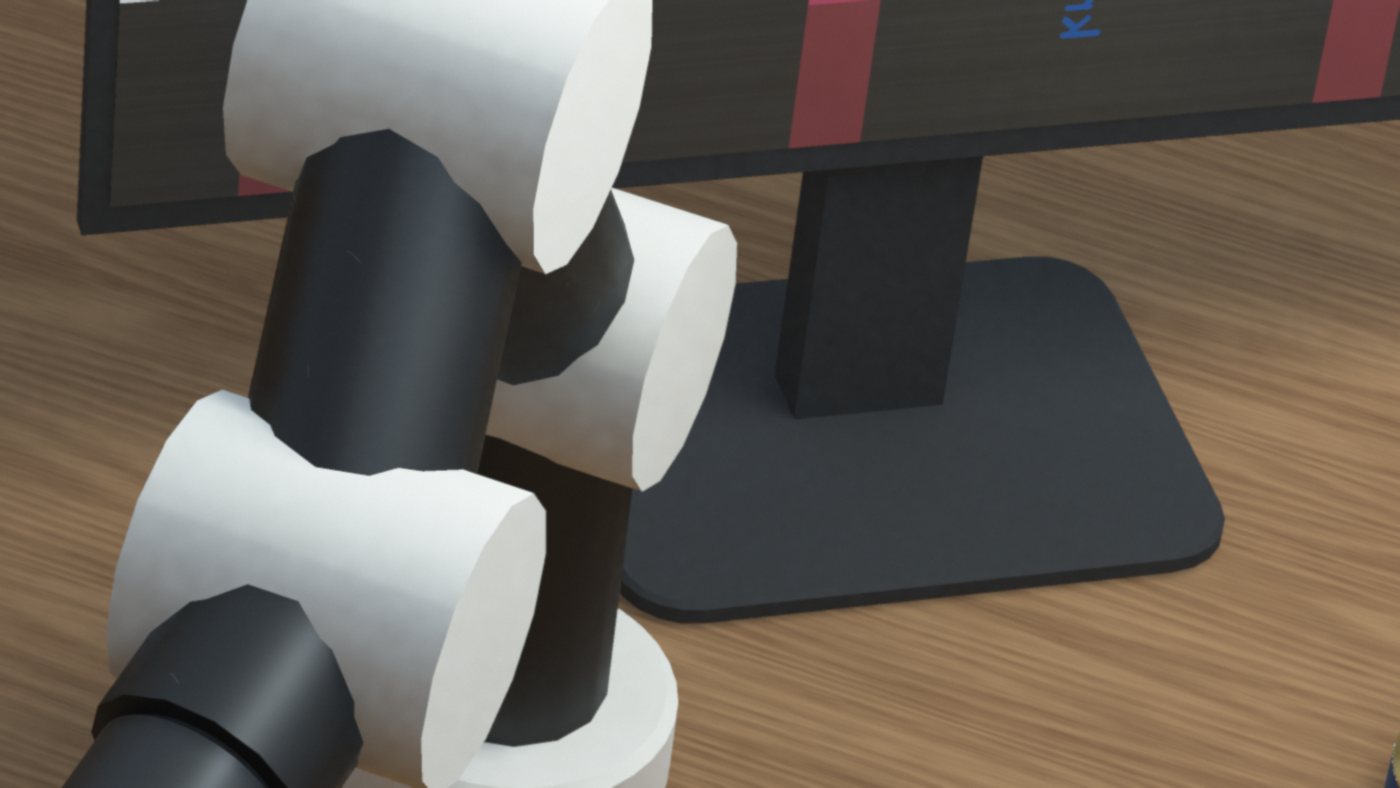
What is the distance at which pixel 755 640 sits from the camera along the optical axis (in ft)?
6.644

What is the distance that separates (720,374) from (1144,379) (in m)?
0.153

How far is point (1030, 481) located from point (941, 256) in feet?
0.282

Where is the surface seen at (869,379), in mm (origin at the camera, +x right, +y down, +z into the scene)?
(59, -5, 2100)

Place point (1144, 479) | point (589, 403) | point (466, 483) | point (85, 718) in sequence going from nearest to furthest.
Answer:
point (466, 483) < point (589, 403) < point (85, 718) < point (1144, 479)

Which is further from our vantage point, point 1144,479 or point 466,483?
point 1144,479

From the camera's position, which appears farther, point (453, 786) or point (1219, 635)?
point (1219, 635)

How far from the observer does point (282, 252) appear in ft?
5.396

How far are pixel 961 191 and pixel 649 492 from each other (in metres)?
0.149

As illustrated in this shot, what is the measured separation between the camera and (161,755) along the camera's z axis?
1.563 m

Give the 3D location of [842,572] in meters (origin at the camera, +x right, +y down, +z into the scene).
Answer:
(0.049, 0.061, 2.041)

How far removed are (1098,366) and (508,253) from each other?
1.778 feet

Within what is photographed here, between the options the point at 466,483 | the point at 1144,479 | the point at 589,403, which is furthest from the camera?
the point at 1144,479

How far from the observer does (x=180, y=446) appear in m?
1.607

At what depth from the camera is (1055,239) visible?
2.215 meters

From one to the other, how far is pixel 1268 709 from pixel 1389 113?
214 mm

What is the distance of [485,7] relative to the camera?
1.624m

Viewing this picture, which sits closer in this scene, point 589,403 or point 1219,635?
point 589,403

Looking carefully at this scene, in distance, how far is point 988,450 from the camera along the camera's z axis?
2100mm

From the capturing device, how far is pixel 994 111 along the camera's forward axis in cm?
202.3

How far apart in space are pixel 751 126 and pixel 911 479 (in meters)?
0.157

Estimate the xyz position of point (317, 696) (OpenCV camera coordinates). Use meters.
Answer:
(-0.101, 0.080, 1.582)

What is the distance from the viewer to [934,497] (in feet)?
6.815
